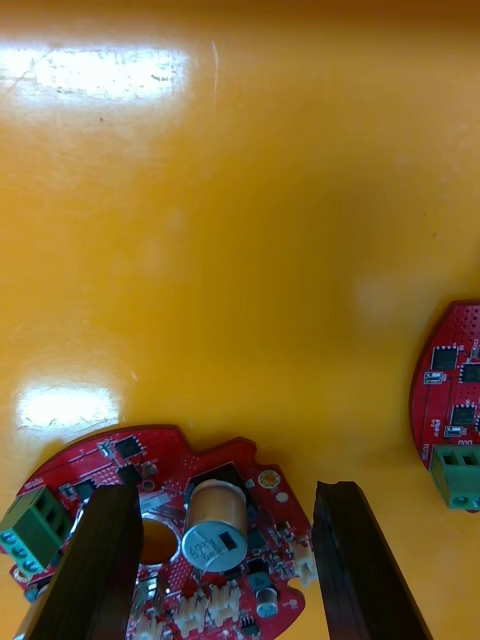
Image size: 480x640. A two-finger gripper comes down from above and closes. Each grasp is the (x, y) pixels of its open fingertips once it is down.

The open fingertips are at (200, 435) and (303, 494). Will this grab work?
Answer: No

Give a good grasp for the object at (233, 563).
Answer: [[147, 501], [287, 513]]

